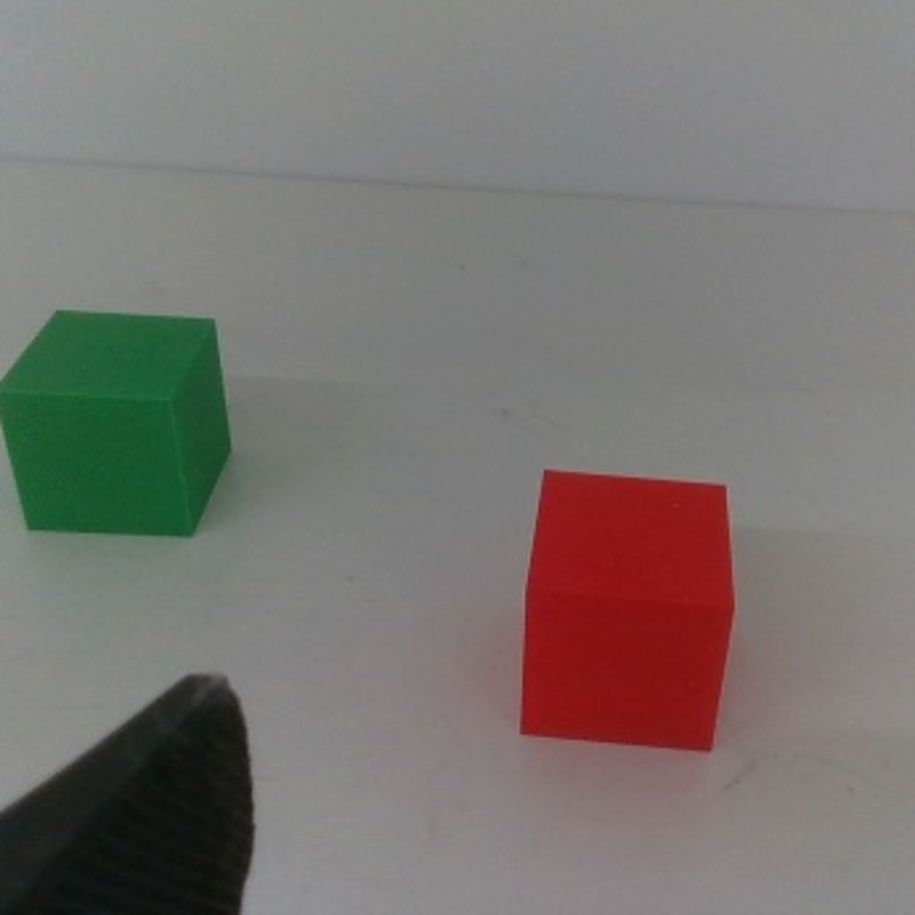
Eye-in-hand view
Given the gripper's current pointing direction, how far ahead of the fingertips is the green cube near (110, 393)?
roughly 22.8 cm
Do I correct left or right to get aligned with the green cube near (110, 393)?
left
